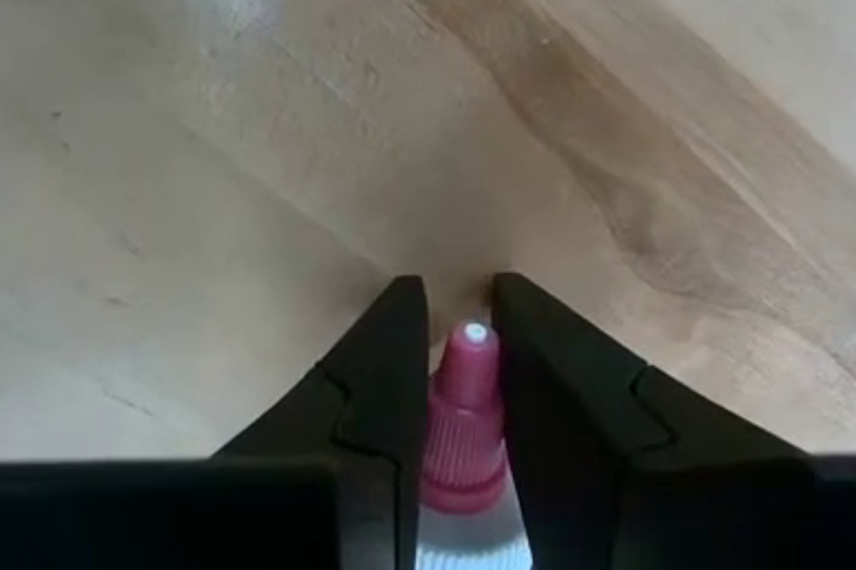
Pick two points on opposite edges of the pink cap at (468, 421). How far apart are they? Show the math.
Physical size ≈ 2.9 cm
Edge pixels: (459, 514), (479, 323)
Size in pixels = sqrt((479 - 459)^2 + (514 - 323)^2) = 192 px
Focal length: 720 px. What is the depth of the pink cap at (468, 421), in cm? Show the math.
Depth = focal length * physical size / size in pixels = 720 * 2.9 / 192 = 10.9 cm
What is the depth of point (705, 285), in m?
0.115
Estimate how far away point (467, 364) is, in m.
0.102
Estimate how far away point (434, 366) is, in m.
0.116
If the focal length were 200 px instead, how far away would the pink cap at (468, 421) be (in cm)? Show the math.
Depth = focal length * physical size / size in pixels = 200 * 2.9 / 192 = 3.0 cm
